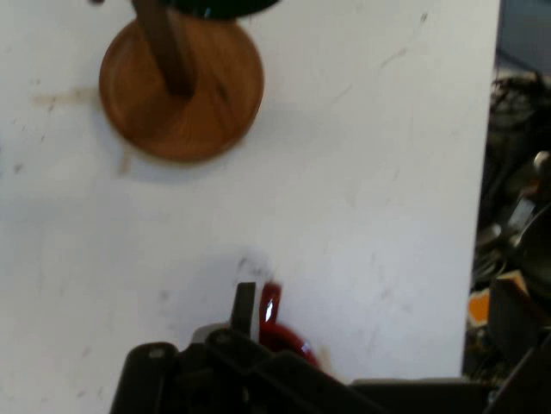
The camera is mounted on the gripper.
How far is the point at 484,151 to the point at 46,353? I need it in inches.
Roughly 16.3 in in a straight line.
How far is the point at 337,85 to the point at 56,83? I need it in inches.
Roughly 10.4 in in a straight line.
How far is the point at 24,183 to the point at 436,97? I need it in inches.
Roughly 15.0 in in a straight line.
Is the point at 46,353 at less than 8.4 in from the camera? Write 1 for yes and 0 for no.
0
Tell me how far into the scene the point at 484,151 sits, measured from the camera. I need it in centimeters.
Maybe 46.7 cm.
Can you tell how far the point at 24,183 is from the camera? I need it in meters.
Around 0.472 m.
